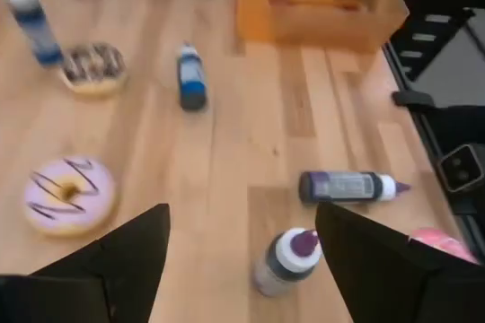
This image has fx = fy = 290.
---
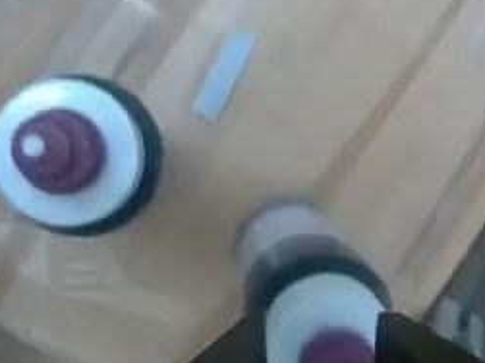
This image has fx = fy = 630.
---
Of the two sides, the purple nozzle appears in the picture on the left.
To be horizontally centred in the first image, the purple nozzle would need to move left.
